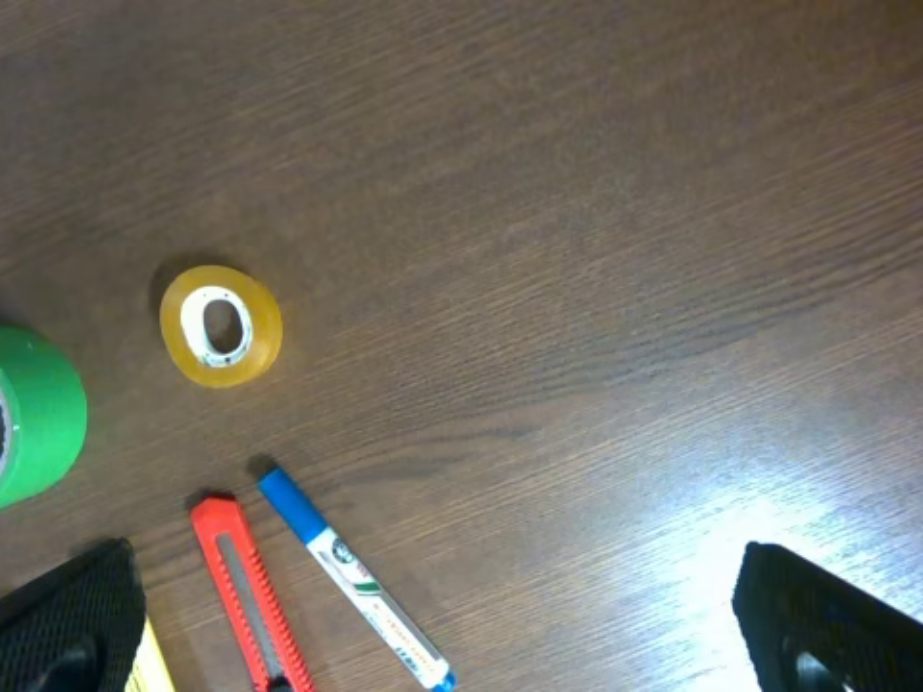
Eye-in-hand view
1. Exercise: find the lateral displacement from the fingertips to the blue marker. Round it. Say it as you would aloud.
Two inches to the left
2. Which direction and how far sideways to align the fingertips with the yellow tape roll? Round it. Say it as you would aloud.
Four inches to the left
3. How far forward must the end effector still travel before its fingertips draw even with the blue marker? Round it. Say it as you would aloud.
Six inches
